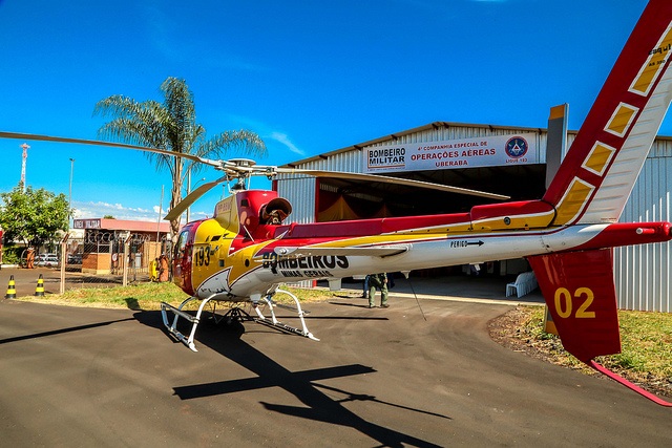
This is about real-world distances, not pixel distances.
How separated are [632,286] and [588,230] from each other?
13.5 metres

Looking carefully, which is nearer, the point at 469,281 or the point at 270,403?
the point at 270,403

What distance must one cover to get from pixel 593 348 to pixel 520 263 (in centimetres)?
3368

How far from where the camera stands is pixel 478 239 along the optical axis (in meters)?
4.86

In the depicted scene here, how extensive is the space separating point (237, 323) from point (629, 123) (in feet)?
30.5

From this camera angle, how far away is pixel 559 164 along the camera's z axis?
4613mm

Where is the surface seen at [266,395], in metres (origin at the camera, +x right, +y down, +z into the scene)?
(-0.98, 2.39, 5.79)

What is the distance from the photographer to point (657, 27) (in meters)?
3.46

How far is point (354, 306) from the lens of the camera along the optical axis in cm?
1445

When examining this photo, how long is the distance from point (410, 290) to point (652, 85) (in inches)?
699

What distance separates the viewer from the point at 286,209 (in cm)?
841

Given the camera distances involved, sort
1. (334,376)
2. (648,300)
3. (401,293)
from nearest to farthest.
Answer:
(334,376) → (648,300) → (401,293)

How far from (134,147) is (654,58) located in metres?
6.42

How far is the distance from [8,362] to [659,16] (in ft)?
32.8

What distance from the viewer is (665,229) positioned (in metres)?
3.67

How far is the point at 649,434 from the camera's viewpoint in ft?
15.3

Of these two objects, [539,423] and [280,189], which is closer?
[539,423]

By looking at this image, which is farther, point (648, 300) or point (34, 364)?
point (648, 300)

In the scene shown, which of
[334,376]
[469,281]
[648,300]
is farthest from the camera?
[469,281]

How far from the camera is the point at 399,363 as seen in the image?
7.47 m

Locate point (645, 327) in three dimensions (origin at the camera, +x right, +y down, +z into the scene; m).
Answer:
(7.78, 2.62, 10.44)

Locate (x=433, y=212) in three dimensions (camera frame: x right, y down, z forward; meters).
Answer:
(8.30, -0.99, 35.44)

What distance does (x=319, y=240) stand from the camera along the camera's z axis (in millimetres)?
6633
